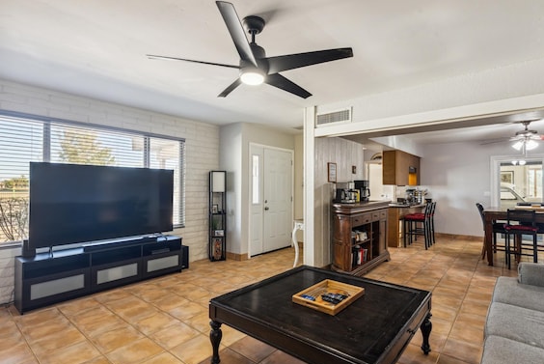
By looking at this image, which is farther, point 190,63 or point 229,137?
point 229,137

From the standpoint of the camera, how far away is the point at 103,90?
3.67 m

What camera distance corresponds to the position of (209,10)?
2.05 meters

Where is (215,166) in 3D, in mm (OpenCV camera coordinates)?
(-1080, -291, 5619)

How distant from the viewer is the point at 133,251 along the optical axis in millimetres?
4074

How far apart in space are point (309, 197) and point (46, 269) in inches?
133

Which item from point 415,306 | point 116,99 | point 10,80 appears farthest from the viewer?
point 116,99

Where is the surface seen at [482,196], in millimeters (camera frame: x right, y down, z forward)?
(5222, 364, 7090)

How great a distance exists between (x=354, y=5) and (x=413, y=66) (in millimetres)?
1268

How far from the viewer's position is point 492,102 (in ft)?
9.62

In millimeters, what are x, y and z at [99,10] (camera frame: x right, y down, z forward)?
(-1177, -1173, 2050)

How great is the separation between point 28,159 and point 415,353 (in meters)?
4.57

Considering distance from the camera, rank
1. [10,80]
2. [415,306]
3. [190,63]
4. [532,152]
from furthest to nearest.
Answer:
[532,152] → [10,80] → [190,63] → [415,306]

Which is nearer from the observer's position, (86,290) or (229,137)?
(86,290)

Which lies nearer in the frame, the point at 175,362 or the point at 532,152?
the point at 175,362

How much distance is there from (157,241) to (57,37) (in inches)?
108

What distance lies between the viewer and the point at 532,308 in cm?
203

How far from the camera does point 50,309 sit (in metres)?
3.18

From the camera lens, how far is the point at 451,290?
12.0ft

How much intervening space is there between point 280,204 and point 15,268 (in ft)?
13.8

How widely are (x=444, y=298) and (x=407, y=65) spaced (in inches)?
105

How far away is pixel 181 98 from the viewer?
3.99 m

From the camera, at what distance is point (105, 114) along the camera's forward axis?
13.7 ft
